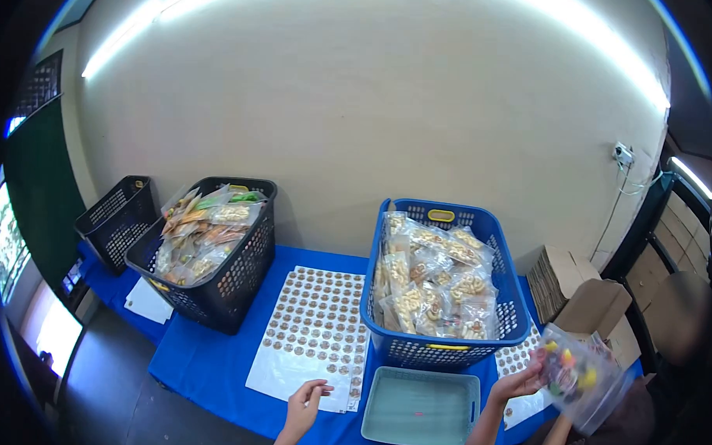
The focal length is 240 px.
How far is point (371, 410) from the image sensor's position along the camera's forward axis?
1.709ft

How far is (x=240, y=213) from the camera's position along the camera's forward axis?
76.5 cm

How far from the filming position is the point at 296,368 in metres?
0.638

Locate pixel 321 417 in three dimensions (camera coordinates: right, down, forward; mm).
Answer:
(-100, 536, 490)

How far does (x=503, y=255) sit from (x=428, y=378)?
462 millimetres

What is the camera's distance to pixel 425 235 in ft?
2.576

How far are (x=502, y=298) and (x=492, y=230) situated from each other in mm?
282

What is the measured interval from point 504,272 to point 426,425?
0.538 m

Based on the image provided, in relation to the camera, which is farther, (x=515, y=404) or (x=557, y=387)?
(x=515, y=404)

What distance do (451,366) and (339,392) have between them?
340 mm

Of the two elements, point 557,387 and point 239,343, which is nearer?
point 557,387

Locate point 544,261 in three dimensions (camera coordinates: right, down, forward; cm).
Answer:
(87.3, 17.5, 84.6)

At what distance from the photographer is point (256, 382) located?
56.4 cm

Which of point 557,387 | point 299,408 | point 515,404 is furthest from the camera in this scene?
point 515,404

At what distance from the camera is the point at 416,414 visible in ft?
1.653

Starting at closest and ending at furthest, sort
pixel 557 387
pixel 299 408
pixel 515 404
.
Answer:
pixel 557 387 < pixel 299 408 < pixel 515 404

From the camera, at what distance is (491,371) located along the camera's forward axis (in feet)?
1.937

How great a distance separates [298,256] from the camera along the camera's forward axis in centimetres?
109.2

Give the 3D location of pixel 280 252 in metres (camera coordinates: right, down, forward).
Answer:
(-0.371, 0.143, 1.121)

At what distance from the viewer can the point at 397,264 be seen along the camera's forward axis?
0.668 meters

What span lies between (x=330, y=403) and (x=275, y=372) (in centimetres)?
19.8

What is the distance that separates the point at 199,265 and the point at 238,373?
0.368 meters
